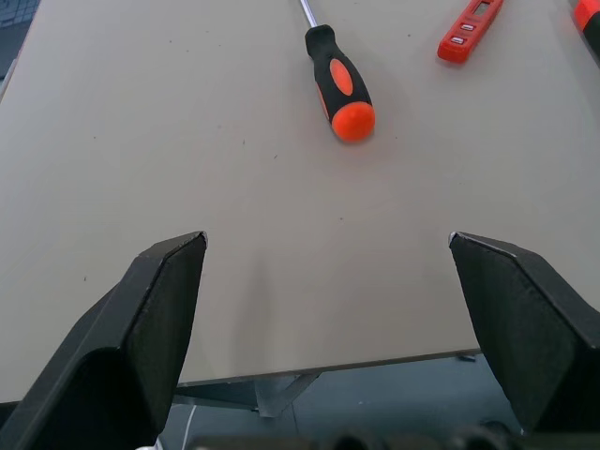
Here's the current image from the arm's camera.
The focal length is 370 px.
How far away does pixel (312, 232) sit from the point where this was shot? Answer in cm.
17.3 centimeters

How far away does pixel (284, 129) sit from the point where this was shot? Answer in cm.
20.5 centimeters

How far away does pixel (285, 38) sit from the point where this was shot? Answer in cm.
24.0 centimeters

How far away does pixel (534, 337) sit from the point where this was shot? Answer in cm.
6.7 centimeters

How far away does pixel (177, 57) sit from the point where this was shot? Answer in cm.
25.1 centimeters

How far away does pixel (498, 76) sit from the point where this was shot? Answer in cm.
20.0 centimeters

